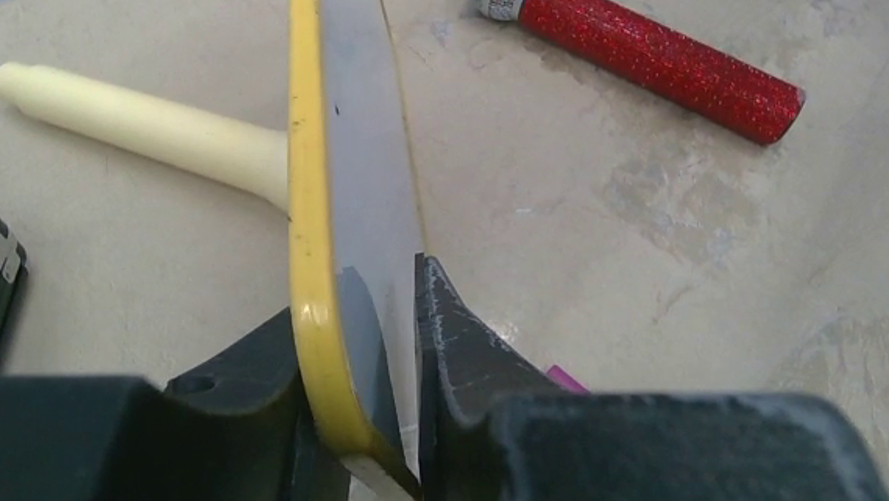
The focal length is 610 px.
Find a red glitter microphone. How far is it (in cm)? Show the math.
Pixel: (736, 95)
Endpoints: (617, 74), (646, 17)
Span in pixels = sqrt((646 - 617)**2 + (74 - 17)**2) = 64 px
Actual span ~ 4.0 cm
Distance = focal length * actual span / span in pixels = 610 * 4.0 / 64 = 38.1 cm
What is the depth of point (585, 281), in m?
0.32
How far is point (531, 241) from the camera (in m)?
0.33
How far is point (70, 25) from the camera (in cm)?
40.8
